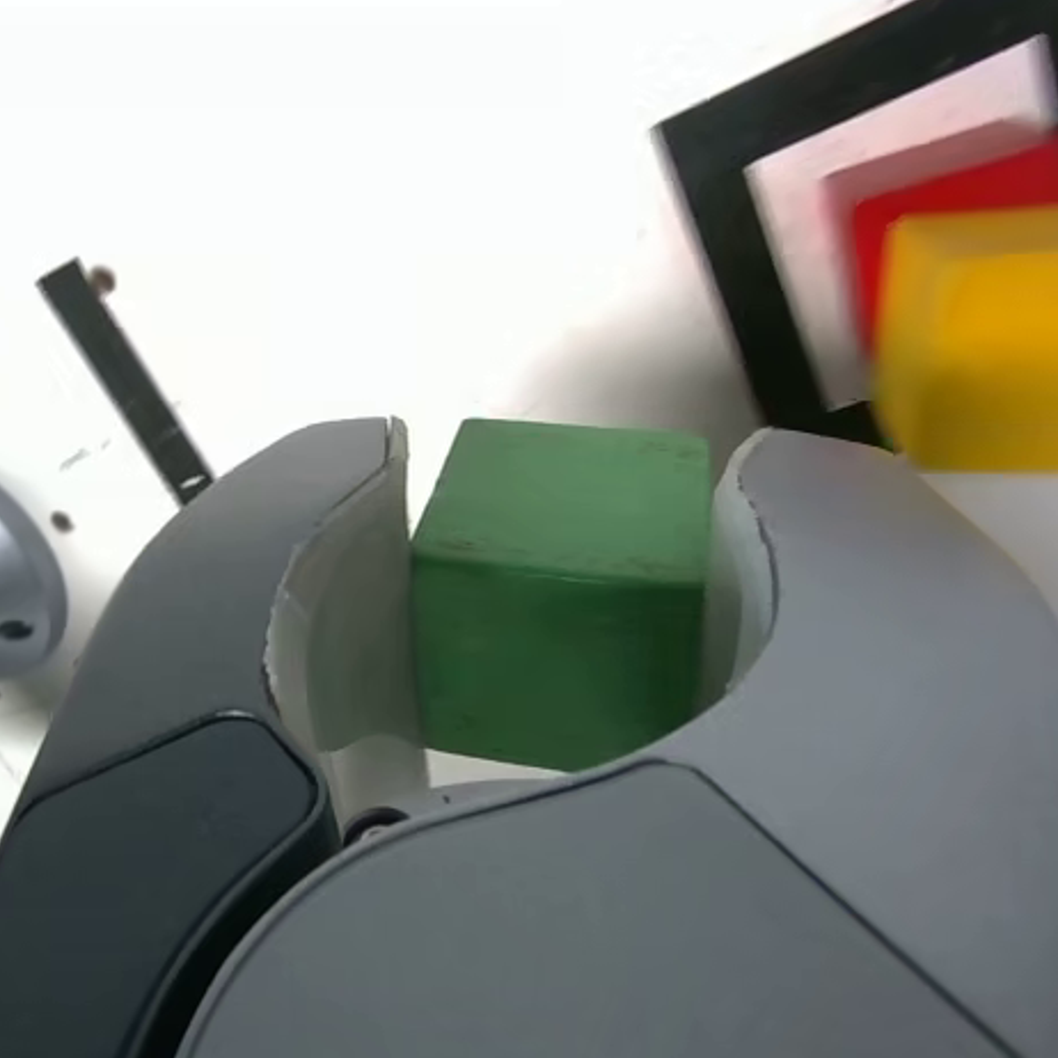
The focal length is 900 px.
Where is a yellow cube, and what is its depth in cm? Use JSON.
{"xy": [1015, 314], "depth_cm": 14.6}
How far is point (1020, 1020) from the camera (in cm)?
4.7
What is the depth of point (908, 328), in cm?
16.7
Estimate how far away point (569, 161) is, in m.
0.229
